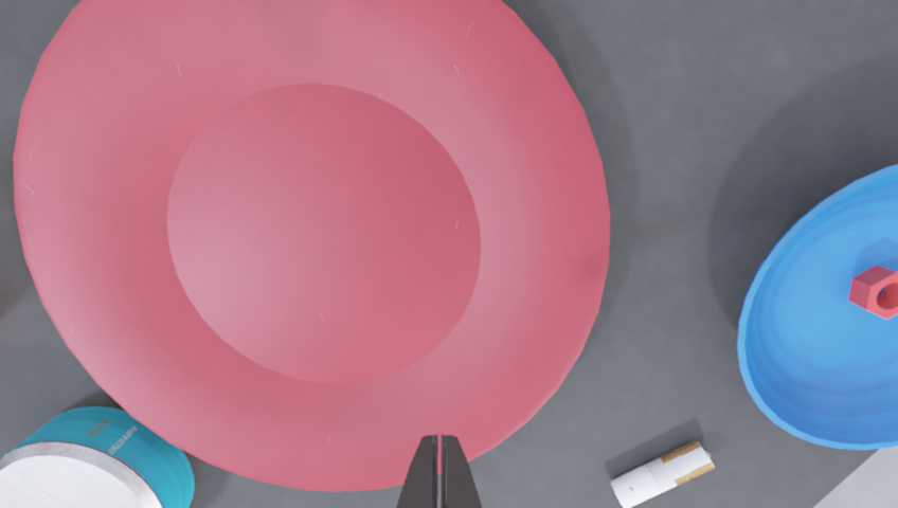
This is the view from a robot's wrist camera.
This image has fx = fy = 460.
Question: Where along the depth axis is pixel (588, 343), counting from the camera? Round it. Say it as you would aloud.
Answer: twenty-three centimetres

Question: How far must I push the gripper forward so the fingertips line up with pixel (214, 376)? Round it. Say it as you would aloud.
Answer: eight centimetres

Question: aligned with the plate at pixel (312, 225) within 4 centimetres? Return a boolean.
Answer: false

